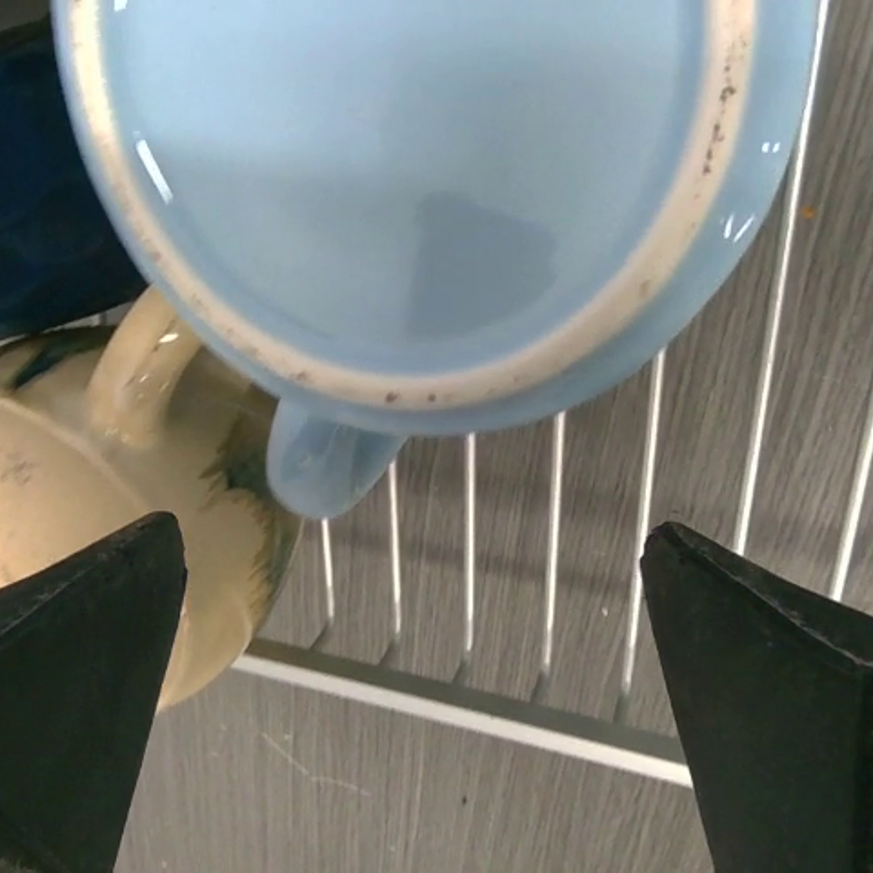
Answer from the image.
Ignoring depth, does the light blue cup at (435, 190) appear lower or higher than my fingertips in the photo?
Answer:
higher
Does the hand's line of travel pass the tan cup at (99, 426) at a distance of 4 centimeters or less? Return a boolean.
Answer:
false
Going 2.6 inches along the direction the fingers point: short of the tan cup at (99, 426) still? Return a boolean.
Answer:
false
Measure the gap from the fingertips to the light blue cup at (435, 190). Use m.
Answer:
0.071 meters
